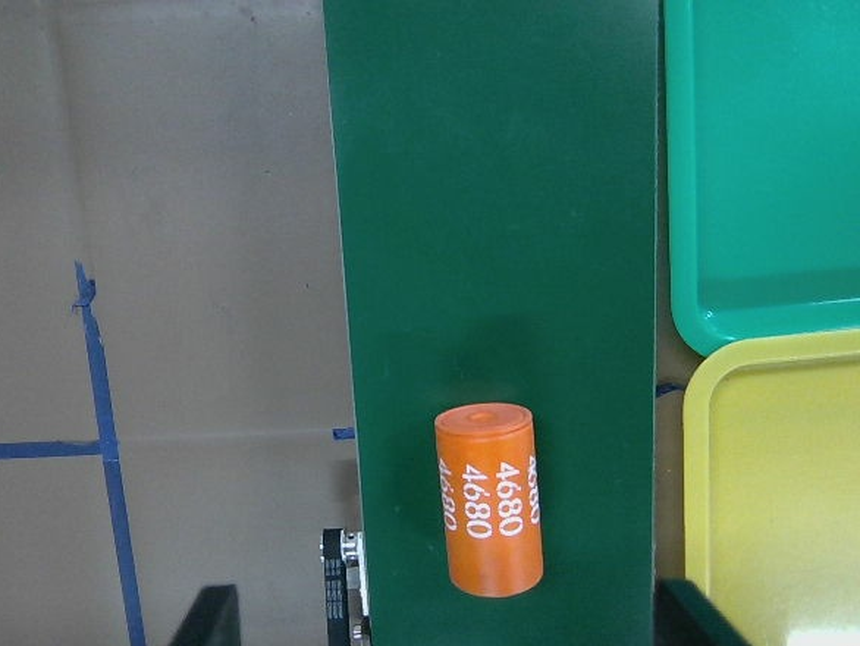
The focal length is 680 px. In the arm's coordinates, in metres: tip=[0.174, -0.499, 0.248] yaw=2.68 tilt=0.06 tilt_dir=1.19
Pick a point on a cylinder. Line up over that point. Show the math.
Cylinder: pixel (483, 439)
Going straight down, the gripper lands at: (417, 415)
Offset right in the picture ≈ 0.028 m
Offset up in the picture ≈ -0.002 m
Picture right, in the arm's axes = (cos(yaw), sin(yaw)) = (cos(2.68), sin(2.68)) = (-0.895, 0.445)
Picture up, in the arm's axes = (-sin(yaw), cos(yaw)) = (-0.445, -0.895)
Move = offset right * picture right + offset up * picture up = 0.028 * (-0.895, 0.445) + (-0.002) * (-0.445, -0.895) = (-0.024, 0.014) m
Goal = tip + move = (0.174, -0.499) + (-0.024, 0.014) = (0.150, -0.485) m
Distance to move = sqrt((-0.024)^2 + 0.014^2) = 0.028 m
Lined up already (within 0.02 m)? 0.028 >= 0.02, so no
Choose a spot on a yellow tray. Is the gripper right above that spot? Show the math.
Yellow tray: pixel (774, 403)
Going straight down, the gripper lands at: (417, 415)
Offset right in the picture ≈ 0.214 m
Offset up in the picture ≈ -0.013 m
Picture right, in the arm's axes = (cos(yaw), sin(yaw)) = (cos(2.68), sin(2.68)) = (-0.895, 0.445)
Picture up, in the arm's axes = (-sin(yaw), cos(yaw)) = (-0.445, -0.895)
Move = offset right * picture right + offset up * picture up = 0.214 * (-0.895, 0.445) + (-0.013) * (-0.445, -0.895) = (-0.186, 0.107) m
Goal = tip + move = (0.174, -0.499) + (-0.186, 0.107) = (-0.012, -0.392) m
Distance to move = sqrt((-0.186)^2 + 0.107^2) = 0.215 m
Lined up (within 0.02 m)? 0.215 >= 0.02, so no
